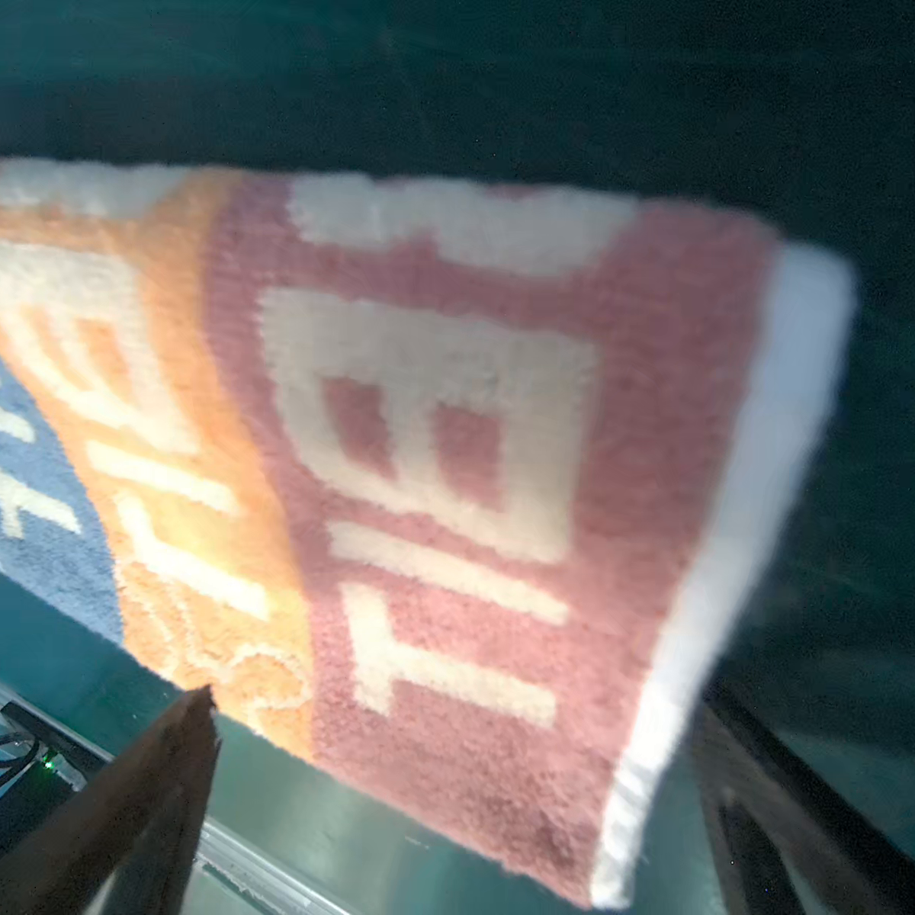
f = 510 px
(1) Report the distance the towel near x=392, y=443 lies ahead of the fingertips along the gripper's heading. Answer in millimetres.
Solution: The towel near x=392, y=443: 8 mm.
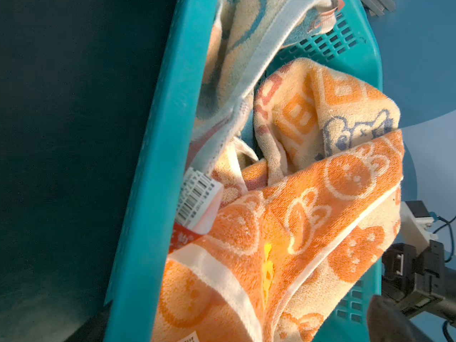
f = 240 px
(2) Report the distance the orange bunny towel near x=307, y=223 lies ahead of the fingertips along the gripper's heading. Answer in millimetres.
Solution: The orange bunny towel near x=307, y=223: 79 mm.
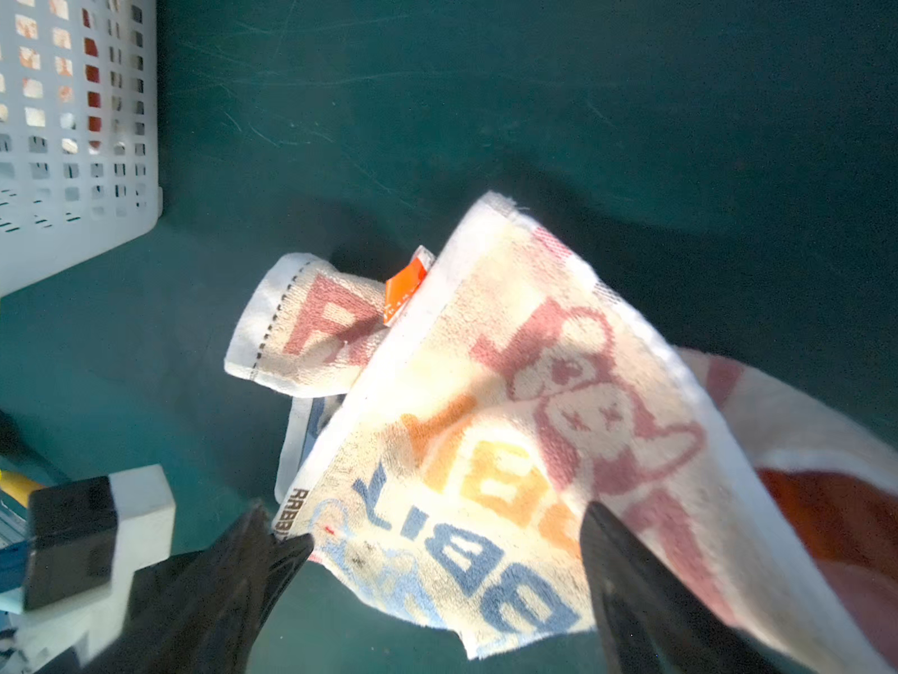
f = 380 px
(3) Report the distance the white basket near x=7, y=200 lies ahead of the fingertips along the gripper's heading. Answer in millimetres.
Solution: The white basket near x=7, y=200: 93 mm.
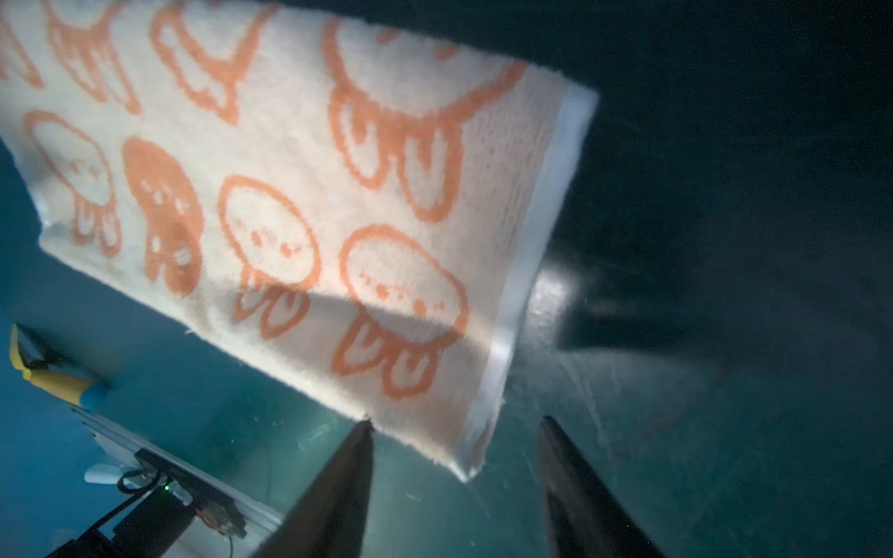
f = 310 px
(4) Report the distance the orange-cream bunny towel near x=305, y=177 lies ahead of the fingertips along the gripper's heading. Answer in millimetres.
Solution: The orange-cream bunny towel near x=305, y=177: 32 mm.
